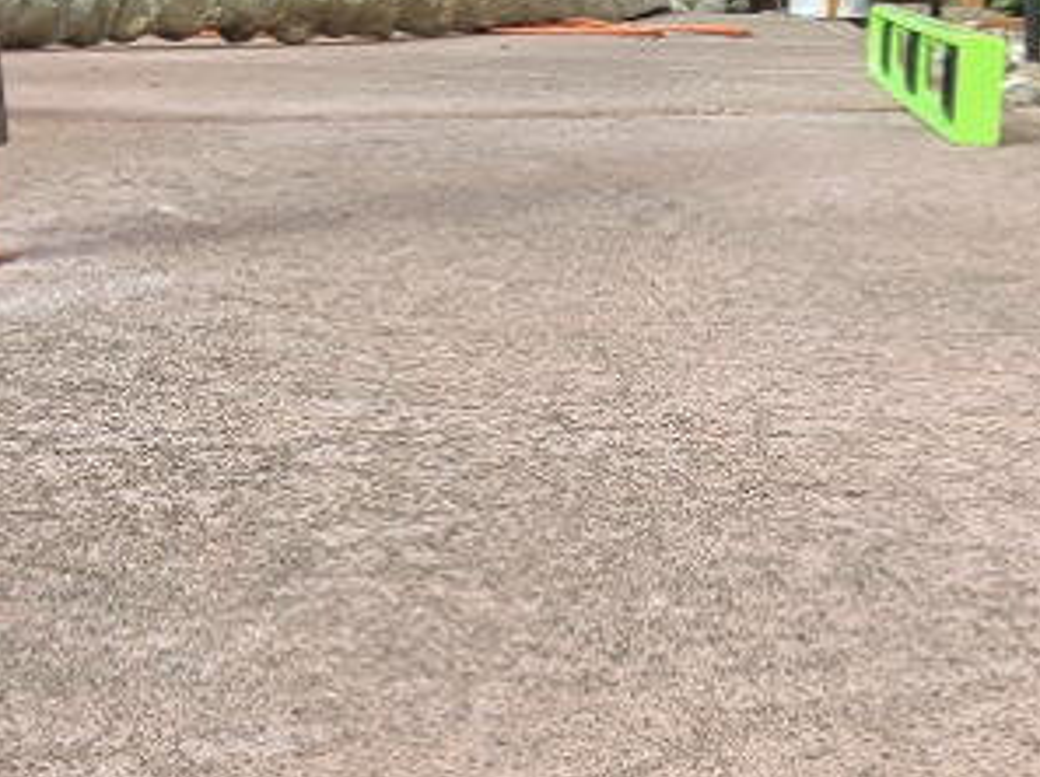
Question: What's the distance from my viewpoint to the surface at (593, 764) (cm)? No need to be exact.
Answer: 62 cm.

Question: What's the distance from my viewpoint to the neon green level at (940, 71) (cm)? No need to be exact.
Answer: 137 cm.

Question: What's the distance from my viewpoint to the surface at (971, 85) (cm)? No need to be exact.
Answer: 128 cm.

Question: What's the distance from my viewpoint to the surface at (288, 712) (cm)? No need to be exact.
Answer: 63 cm.

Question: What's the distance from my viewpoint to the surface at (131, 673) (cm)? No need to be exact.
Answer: 64 cm.

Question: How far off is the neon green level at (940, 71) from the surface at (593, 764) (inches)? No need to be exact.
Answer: 33 in.

